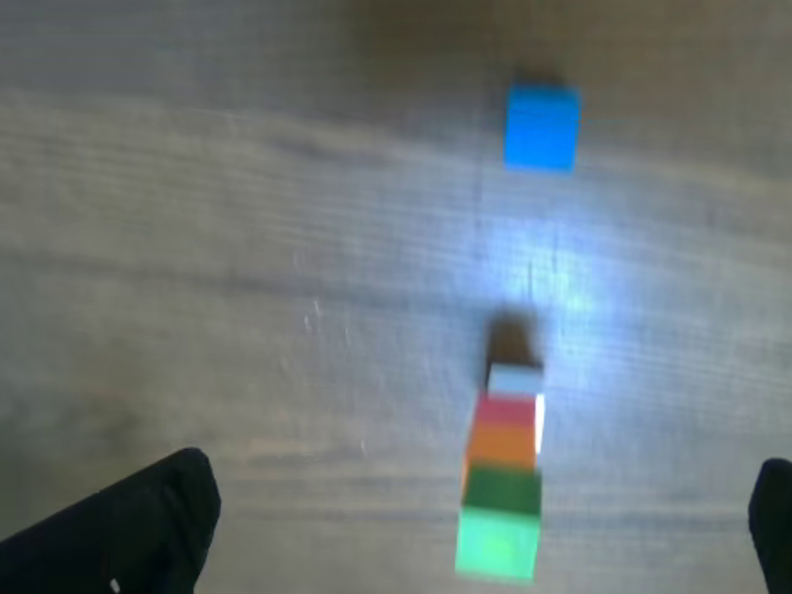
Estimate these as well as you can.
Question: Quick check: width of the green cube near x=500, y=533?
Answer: 26 millimeters.

